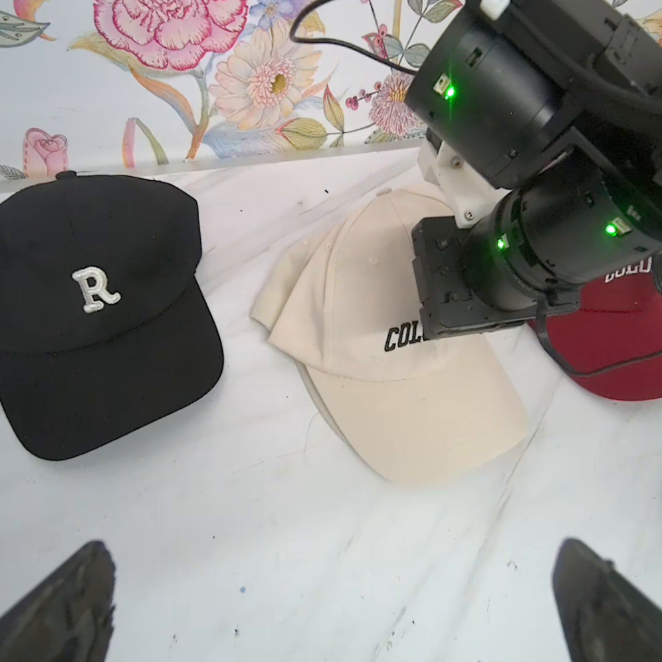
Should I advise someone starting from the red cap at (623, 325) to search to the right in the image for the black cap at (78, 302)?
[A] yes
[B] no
B
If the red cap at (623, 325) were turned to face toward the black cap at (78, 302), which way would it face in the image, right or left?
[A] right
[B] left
B
